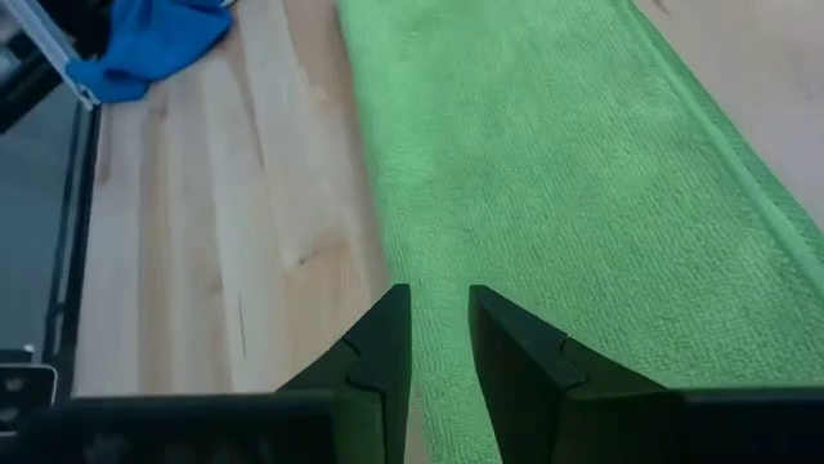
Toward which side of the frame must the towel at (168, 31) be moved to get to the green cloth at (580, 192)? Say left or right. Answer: right
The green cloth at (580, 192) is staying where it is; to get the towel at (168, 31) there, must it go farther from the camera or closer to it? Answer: closer
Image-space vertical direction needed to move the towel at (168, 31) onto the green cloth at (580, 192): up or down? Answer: down
